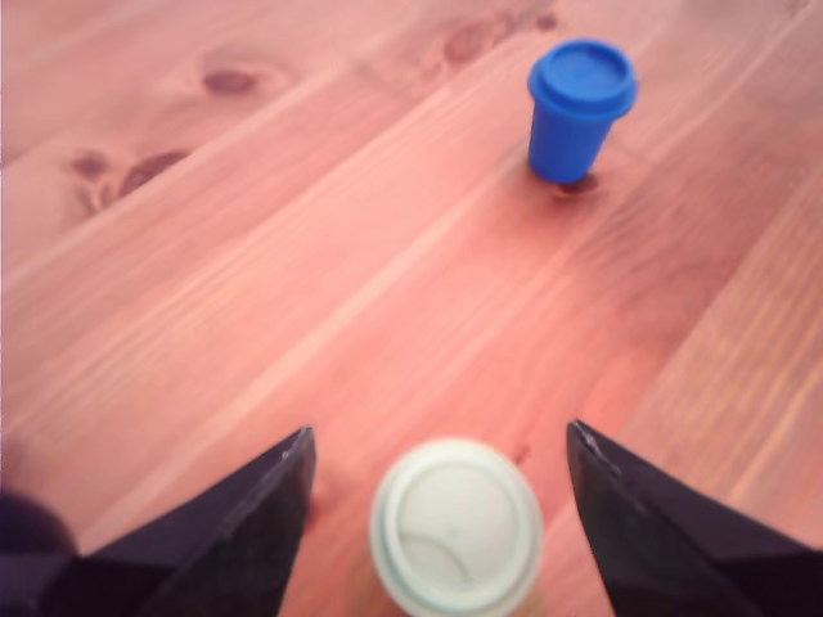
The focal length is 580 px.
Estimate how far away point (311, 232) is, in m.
0.212
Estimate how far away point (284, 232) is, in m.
0.212
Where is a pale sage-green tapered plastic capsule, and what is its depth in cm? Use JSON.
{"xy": [454, 526], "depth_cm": 12.0}
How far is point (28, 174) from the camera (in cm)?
22.4
